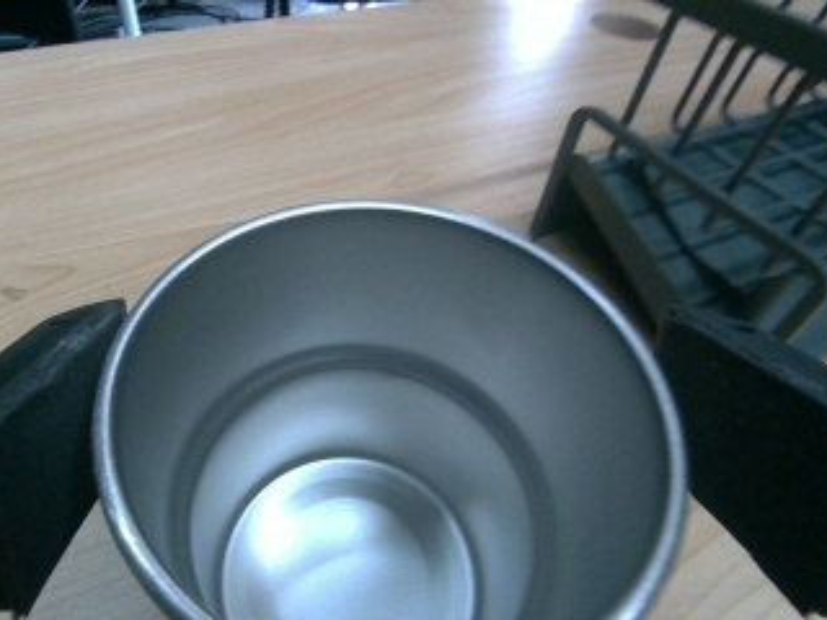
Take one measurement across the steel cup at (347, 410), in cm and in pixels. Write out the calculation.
Physical span ≈ 7.0 cm
Edge pixels: (96, 410), (673, 410)
Apparent span = 673 − 96 = 577 px
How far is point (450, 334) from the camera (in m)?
0.10
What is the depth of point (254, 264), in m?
0.09
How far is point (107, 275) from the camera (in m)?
0.20
